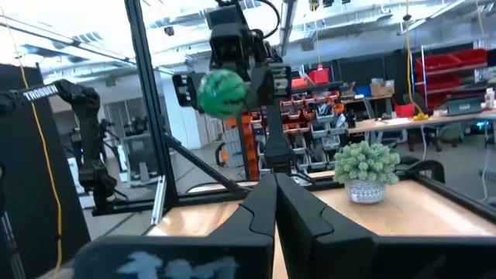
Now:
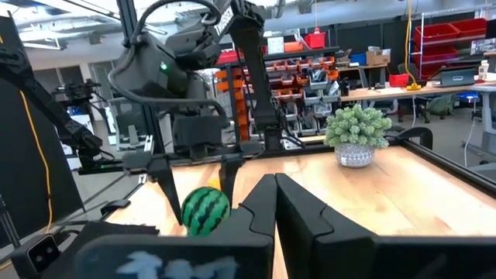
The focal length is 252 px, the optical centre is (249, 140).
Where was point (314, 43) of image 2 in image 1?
[318, 78]
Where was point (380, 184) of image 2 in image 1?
[393, 221]
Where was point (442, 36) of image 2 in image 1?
[444, 66]
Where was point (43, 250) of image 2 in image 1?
out of view
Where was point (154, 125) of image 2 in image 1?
[166, 162]
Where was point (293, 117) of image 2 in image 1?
[302, 151]
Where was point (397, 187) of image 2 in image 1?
[412, 224]
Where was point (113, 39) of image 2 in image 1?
[127, 81]
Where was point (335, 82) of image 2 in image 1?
[341, 115]
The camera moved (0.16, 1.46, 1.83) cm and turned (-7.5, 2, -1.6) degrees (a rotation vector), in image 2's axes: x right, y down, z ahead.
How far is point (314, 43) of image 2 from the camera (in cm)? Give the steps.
Match in image 1: (318, 78)
Lens distortion: small
Corrected for the turn = (318, 78) rotated by (7.5, -2, 1.6) degrees = (313, 44)
Parallax in x = 313 - 314 = -1 px, too small to triangulate
Estimated depth ≈ 202.4 cm
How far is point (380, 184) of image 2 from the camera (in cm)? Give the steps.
Match in image 1: (393, 221)
Lens distortion: small
Corrected for the turn = (393, 221) rotated by (7.5, -2, 1.6) degrees = (375, 188)
Parallax in x = 375 - 380 = -5 px, too small to triangulate
Estimated depth ≈ 51.1 cm
